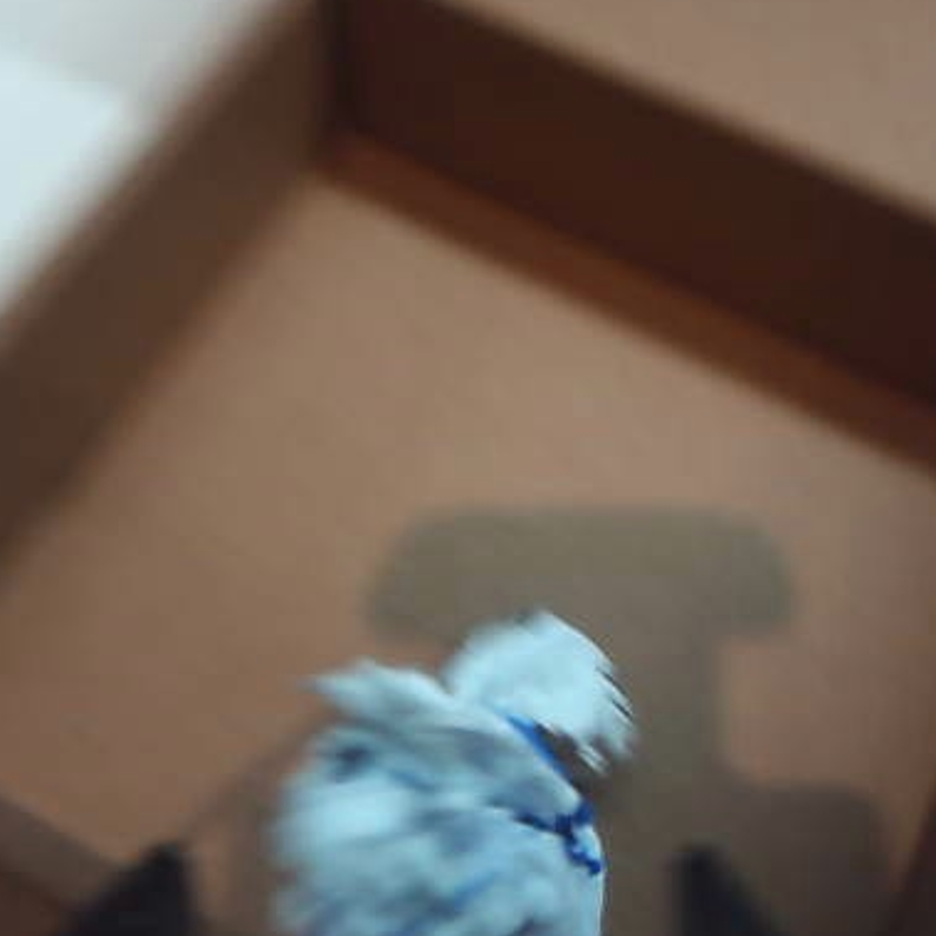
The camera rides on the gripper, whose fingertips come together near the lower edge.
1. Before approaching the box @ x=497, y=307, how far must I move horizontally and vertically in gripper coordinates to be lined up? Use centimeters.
left: 0.7; down: 2.9
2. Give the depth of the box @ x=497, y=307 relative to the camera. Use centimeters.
26.9
